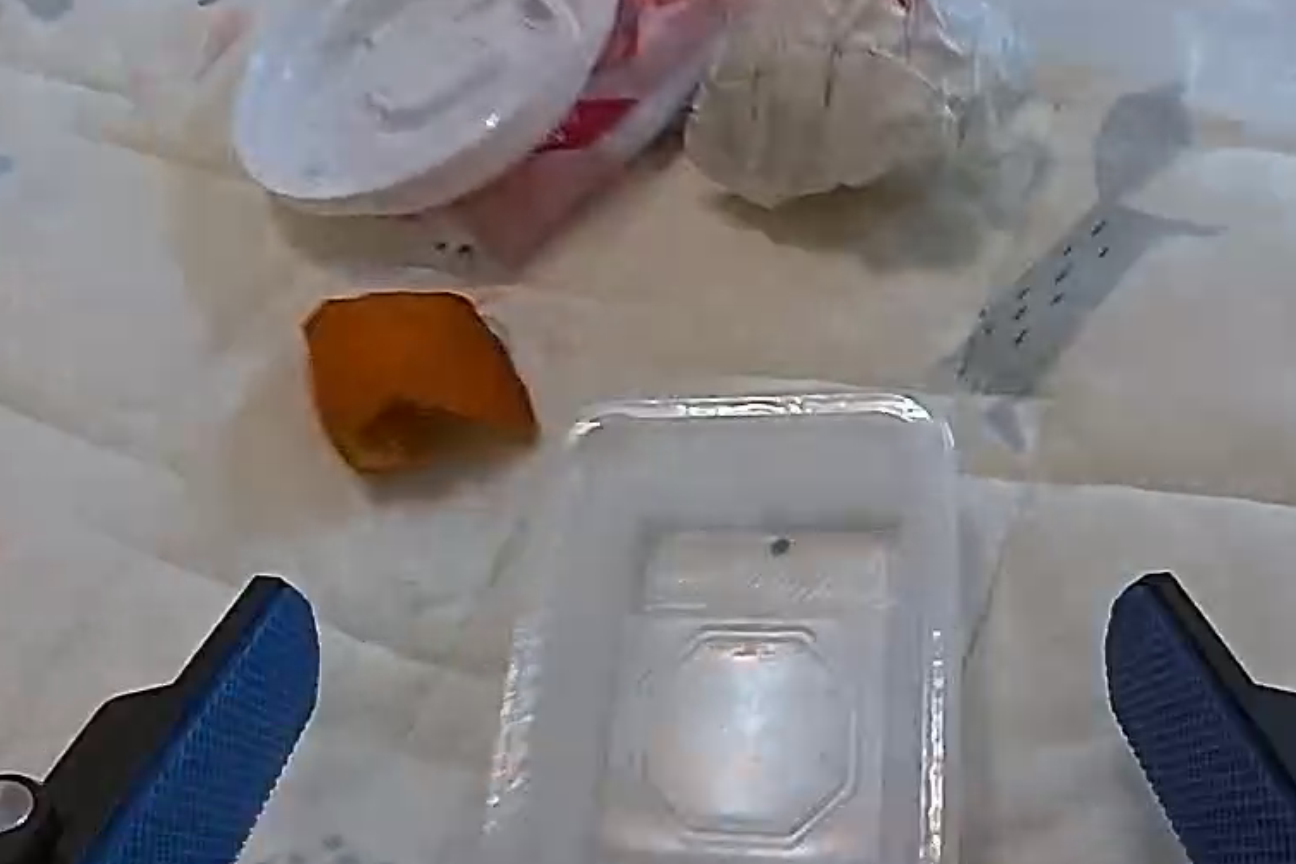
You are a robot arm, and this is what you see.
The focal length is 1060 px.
**Question:** If the hand sits mid-frame, which side of it, left or right, has less room to spare because of the crumpled white bag at pixel x=844, y=74?
**Answer:** right

**Question:** With pixel rows counted downward from the top edge, which has the smaller row number, the white plastic lid or the orange peel?
**Answer:** the white plastic lid

**Question:** To look directly at the crumpled white bag at pixel x=844, y=74, should a person facing the camera head-on turn left or right?
**Answer:** left

